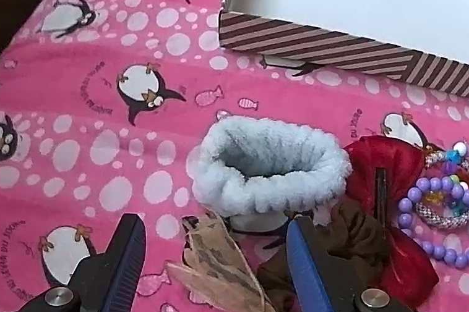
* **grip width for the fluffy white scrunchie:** 4.7 cm
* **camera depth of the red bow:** 18.2 cm
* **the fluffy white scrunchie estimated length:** 8.0 cm
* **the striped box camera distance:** 27.2 cm
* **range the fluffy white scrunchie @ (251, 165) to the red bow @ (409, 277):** 11.1 cm
